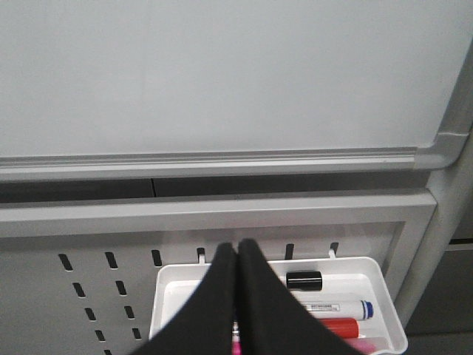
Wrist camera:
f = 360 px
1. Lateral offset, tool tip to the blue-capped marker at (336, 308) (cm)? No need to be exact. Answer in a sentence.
Laterally, the blue-capped marker at (336, 308) lies away from the gripper tips by 9 centimeters to the right.
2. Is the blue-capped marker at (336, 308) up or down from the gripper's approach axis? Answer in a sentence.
In the end effector's frame, pointing straight at the blue-capped marker at (336, 308) requires the gripper to move down.
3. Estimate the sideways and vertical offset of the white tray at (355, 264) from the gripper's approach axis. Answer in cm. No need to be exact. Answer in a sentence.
The sideways and vertical offset from the gripper's axis to the white tray at (355, 264) is 11 centimeters to the right and 13 centimeters down.
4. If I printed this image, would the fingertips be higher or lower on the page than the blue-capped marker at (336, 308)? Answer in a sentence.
In the image, the fingertips appear higher than the blue-capped marker at (336, 308).
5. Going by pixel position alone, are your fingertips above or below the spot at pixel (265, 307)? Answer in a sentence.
In the picture, the fingertips are above the spot at pixel (265, 307).
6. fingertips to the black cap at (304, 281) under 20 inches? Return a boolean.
True
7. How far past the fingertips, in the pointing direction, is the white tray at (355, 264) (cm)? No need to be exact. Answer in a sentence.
Only counting the approach direction, the white tray at (355, 264) is forward of the fingertip plane by 19 centimeters.
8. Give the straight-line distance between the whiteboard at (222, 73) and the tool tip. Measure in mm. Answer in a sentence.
From the fingertips, the distance to the whiteboard at (222, 73) comes to 132 millimeters.
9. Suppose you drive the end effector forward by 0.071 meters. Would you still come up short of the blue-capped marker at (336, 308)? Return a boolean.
True
